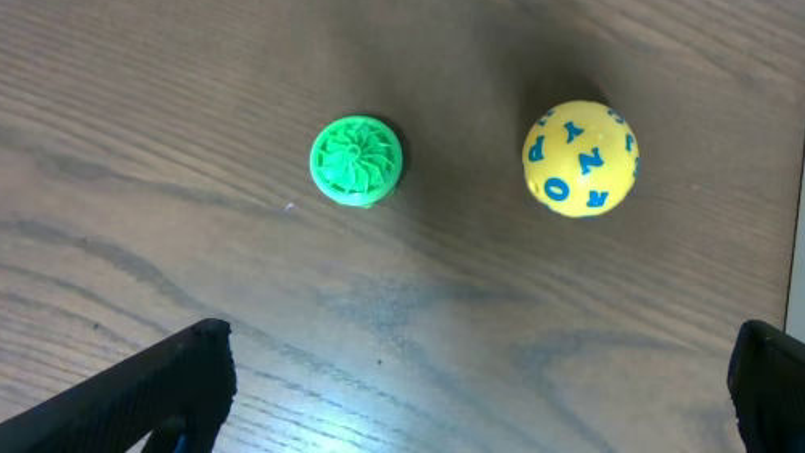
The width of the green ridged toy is 5.1 centimetres.
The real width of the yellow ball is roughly 6.1 centimetres.
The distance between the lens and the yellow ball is 26.7 centimetres.
